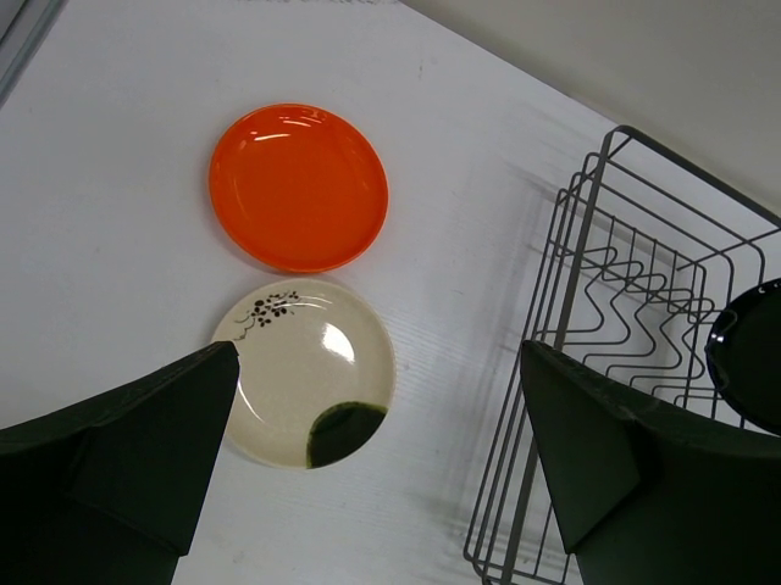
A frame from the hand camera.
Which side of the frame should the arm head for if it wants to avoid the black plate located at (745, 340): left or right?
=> left
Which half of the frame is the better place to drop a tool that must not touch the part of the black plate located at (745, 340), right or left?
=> left
